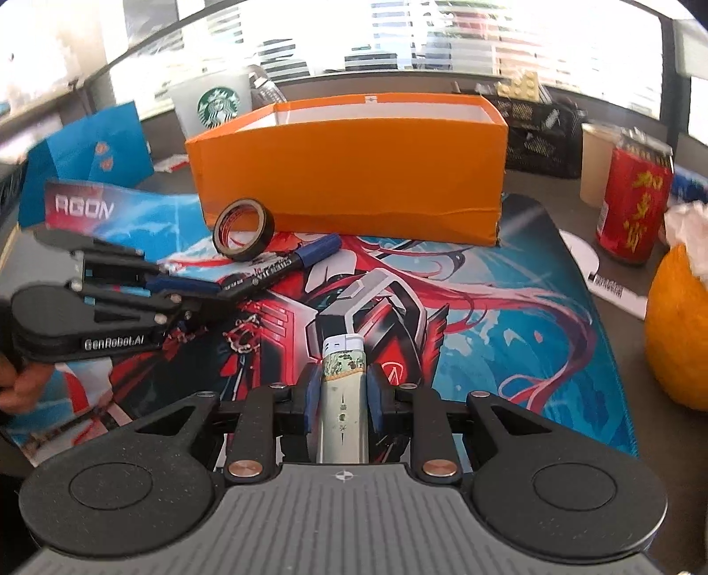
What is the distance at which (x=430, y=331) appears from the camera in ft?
0.635

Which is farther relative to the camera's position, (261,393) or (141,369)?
(141,369)

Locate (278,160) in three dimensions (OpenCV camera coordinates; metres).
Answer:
(-0.052, -0.111, 0.256)

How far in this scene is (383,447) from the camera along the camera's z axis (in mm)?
136

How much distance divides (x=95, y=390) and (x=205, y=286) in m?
0.114

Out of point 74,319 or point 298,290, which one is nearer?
point 74,319

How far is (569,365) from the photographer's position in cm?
15.6

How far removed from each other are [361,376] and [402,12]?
1299 millimetres

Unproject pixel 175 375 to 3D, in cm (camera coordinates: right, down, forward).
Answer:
(-10.4, 5.2, 18.6)

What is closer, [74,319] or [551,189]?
[74,319]

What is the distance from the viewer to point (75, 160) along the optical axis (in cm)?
41.7

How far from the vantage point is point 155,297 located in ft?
0.544

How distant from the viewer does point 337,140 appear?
9.11 inches

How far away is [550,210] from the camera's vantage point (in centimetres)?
30.2

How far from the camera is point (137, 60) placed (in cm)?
60.8

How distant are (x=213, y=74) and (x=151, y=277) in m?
0.389

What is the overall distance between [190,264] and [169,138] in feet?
2.110

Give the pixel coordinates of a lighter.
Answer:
(343, 393)
